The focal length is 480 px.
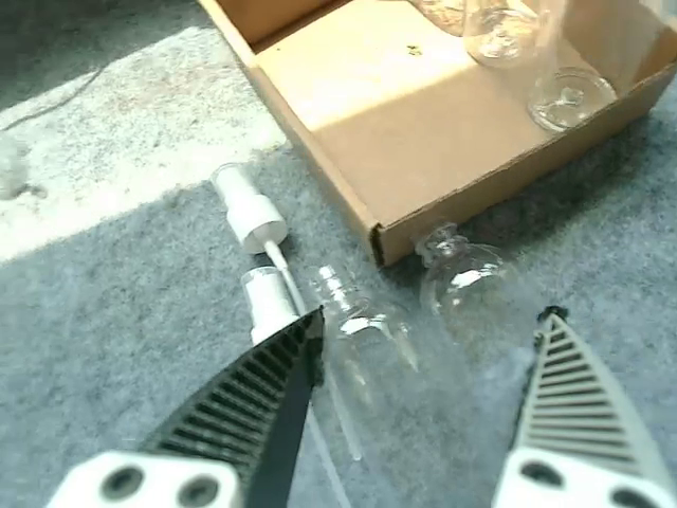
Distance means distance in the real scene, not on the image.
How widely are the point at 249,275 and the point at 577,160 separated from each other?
15.5 centimetres

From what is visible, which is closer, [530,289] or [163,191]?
[530,289]

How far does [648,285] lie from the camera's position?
0.630 ft

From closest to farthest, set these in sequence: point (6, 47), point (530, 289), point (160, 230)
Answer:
point (530, 289) < point (160, 230) < point (6, 47)

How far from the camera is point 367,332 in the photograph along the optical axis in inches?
7.92

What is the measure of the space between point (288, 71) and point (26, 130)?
0.496 feet

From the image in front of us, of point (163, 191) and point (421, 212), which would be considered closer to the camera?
point (421, 212)

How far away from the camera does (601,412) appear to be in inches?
3.46

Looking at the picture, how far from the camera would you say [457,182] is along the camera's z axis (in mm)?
219

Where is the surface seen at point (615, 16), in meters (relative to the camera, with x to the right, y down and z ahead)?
(0.117, -0.100, 0.202)

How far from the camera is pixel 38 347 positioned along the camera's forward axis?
22.0 centimetres

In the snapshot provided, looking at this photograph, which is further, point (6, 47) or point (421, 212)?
point (6, 47)

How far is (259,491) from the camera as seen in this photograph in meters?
0.08

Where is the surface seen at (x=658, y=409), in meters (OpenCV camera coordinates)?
(0.118, 0.057, 0.176)

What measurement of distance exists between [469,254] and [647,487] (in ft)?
0.40

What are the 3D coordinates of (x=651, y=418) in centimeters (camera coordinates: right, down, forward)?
(11.5, 6.1, 17.6)

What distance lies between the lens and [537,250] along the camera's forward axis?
0.20 metres

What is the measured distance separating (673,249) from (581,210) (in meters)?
0.04

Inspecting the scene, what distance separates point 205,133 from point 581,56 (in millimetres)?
189

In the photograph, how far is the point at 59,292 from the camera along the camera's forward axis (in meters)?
0.23

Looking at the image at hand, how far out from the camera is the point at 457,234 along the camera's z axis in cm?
19.1

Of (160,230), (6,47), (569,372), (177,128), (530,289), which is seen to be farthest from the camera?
(6,47)

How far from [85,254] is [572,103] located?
24.3cm
